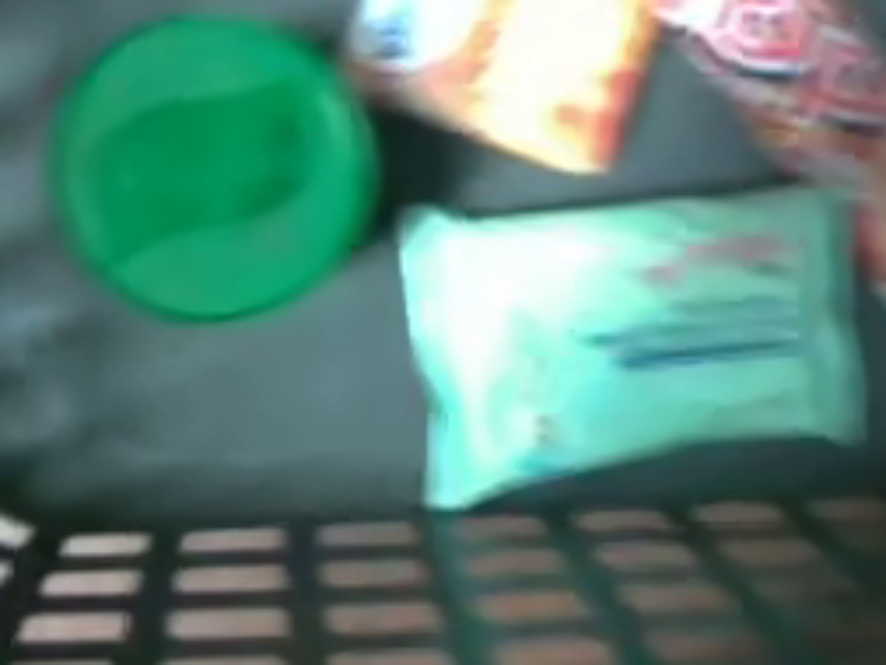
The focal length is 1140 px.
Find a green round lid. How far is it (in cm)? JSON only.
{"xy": [208, 166], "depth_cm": 23.6}
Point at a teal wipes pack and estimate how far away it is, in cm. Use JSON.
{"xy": [628, 341], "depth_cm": 31.6}
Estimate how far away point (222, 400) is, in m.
0.326
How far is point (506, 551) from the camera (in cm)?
30.3
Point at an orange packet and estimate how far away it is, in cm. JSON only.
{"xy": [506, 26], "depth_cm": 29.8}
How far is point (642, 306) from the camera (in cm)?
31.6
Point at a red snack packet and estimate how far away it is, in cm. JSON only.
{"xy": [831, 89], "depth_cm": 32.4}
